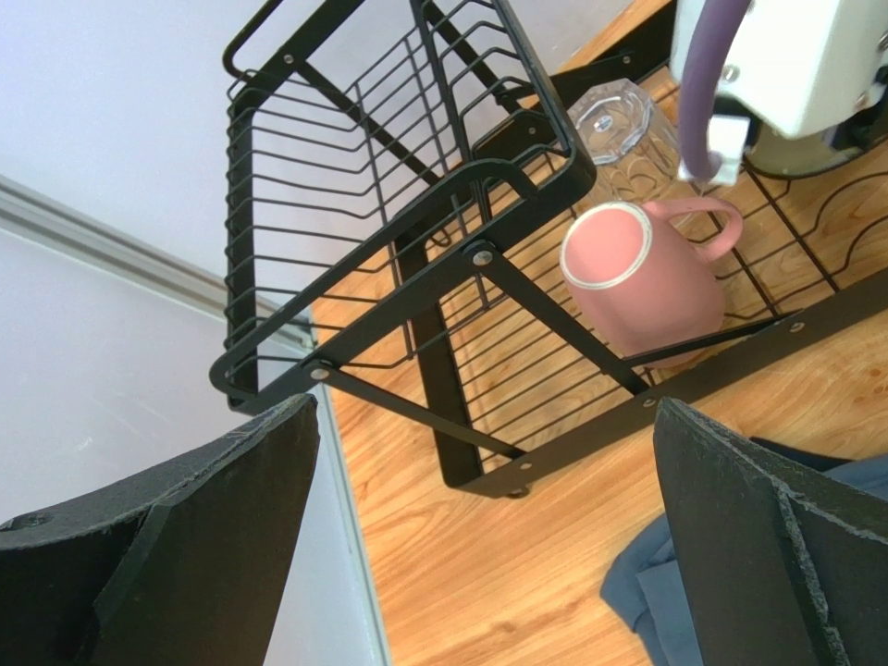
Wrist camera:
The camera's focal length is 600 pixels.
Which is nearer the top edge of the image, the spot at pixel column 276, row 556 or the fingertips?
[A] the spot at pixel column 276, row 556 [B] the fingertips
B
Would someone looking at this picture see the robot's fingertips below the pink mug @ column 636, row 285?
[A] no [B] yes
B
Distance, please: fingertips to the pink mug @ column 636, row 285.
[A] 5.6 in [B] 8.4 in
B
